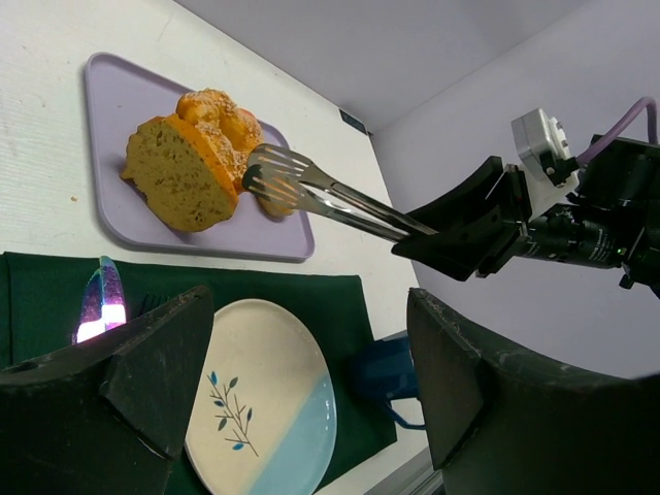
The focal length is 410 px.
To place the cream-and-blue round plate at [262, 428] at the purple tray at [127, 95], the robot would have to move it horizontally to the left in the image.
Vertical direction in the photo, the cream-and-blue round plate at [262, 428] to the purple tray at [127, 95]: up.
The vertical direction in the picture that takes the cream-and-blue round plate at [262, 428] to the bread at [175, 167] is up.
